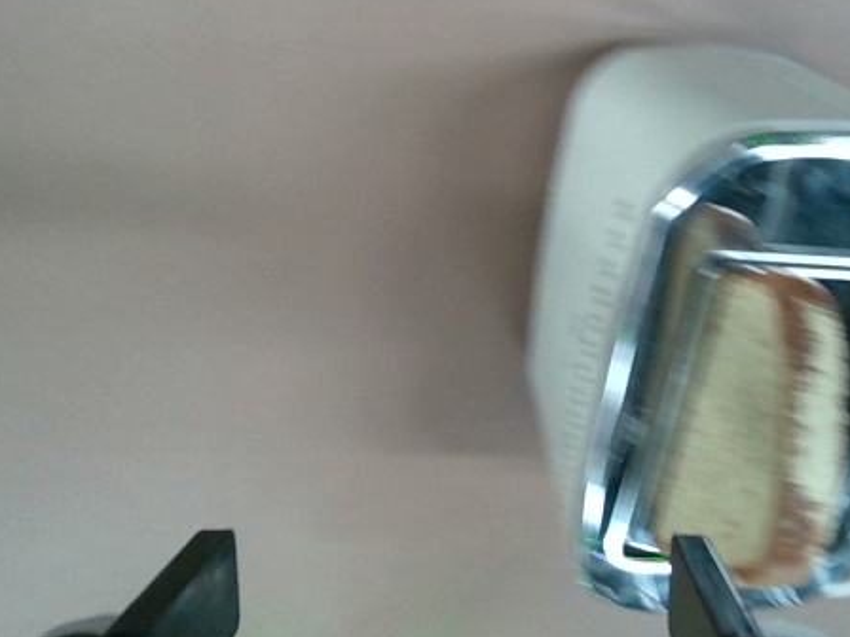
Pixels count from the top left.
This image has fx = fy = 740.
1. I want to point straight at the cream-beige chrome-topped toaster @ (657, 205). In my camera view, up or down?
Up.
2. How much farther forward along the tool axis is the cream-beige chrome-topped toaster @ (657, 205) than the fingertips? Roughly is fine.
11cm.
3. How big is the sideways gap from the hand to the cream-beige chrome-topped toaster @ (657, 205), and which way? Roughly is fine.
Right by 7cm.
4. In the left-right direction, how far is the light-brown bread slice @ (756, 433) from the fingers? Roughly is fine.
Right by 10cm.
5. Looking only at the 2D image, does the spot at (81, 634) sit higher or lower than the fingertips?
Lower.
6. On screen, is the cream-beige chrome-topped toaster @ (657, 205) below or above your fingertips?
Above.
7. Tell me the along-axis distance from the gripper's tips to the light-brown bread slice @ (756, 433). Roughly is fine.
9cm.
